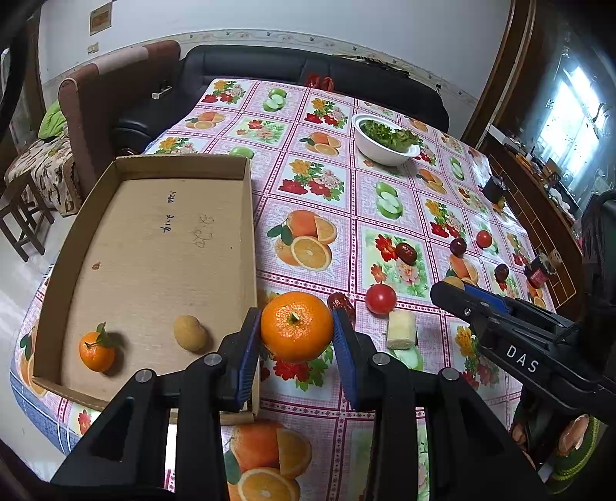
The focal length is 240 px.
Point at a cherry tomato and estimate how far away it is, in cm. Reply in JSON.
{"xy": [380, 299], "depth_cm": 21.6}
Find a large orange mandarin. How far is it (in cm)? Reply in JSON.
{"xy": [297, 326], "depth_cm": 9.9}
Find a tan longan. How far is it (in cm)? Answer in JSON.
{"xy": [189, 332], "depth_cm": 16.2}
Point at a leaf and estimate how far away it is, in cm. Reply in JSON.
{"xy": [102, 337], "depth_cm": 13.2}
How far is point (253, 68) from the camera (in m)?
1.113
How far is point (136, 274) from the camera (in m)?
0.199
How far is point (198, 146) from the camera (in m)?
0.355
